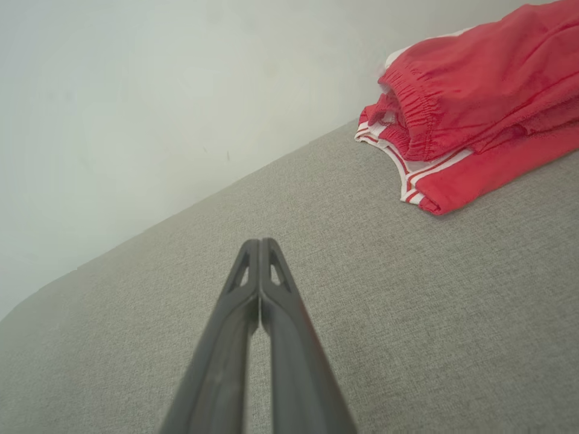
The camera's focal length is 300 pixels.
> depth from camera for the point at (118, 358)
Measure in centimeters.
24.8
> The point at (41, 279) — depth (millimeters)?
737
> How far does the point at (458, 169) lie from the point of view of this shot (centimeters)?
22.5
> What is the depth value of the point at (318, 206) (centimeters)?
29.2
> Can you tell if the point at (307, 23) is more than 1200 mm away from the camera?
no
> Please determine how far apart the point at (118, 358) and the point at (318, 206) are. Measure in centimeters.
23.4
